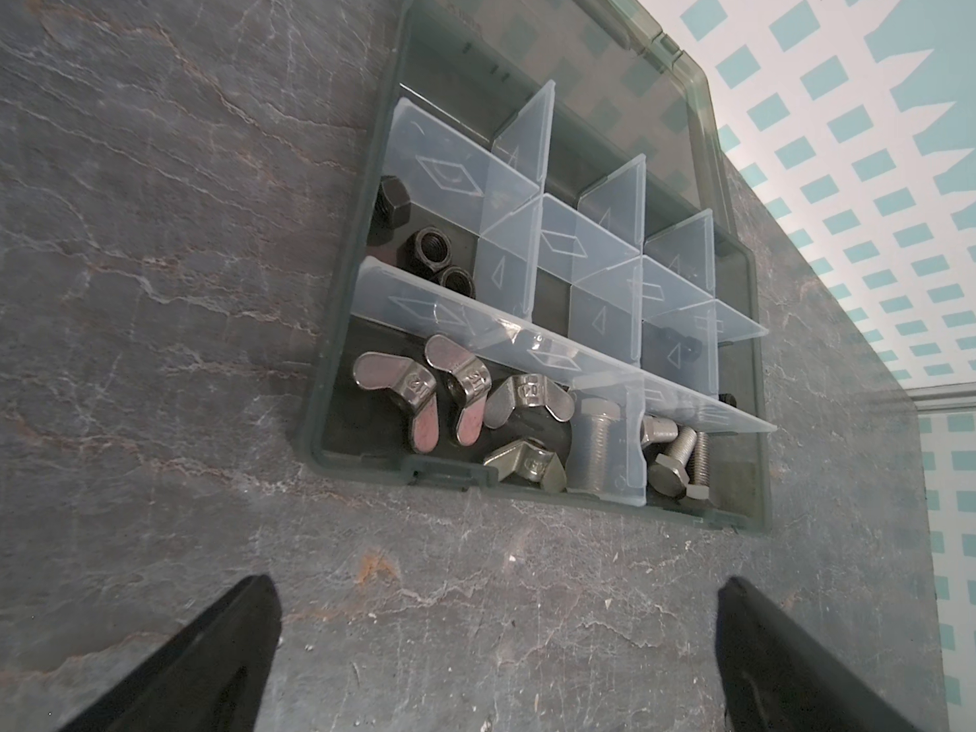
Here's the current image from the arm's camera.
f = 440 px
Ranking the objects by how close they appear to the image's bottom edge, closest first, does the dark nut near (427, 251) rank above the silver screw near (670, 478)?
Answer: No.
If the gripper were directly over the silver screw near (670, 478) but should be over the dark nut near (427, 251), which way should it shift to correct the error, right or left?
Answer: Left.
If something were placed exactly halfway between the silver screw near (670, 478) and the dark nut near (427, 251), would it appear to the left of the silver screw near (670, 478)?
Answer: Yes.
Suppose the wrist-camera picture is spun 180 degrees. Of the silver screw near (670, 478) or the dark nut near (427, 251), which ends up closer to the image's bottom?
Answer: The dark nut.
